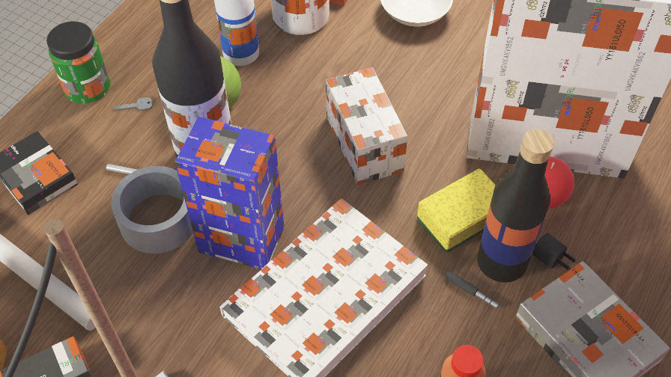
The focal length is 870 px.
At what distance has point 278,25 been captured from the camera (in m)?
1.252

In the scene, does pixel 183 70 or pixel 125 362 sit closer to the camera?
pixel 125 362

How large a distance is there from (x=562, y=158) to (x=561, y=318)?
230mm

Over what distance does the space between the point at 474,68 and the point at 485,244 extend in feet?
1.060

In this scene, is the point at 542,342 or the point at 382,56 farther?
the point at 382,56

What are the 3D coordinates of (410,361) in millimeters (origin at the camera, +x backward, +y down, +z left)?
(-967, 192, -83)

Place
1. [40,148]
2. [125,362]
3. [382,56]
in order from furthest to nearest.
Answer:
[382,56] → [40,148] → [125,362]

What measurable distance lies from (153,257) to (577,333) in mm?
494

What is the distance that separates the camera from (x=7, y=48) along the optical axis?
2.077 meters

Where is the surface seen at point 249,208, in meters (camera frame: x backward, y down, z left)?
(-0.927, 0.021, 0.092)

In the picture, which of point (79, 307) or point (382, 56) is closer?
point (79, 307)

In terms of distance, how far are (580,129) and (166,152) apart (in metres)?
0.521

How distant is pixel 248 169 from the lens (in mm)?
891

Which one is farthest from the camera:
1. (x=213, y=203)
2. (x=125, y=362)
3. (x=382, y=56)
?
(x=382, y=56)

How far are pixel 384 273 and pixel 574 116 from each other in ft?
0.954

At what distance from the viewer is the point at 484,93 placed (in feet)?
3.347

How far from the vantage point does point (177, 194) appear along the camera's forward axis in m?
1.086

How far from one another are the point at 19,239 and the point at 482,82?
23.07 inches

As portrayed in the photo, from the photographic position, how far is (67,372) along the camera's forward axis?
0.924m

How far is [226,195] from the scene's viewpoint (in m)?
0.920

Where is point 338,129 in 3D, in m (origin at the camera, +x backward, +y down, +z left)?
(-1.119, -0.075, -0.003)

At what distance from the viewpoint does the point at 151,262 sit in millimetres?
1041

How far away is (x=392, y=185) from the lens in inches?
43.41
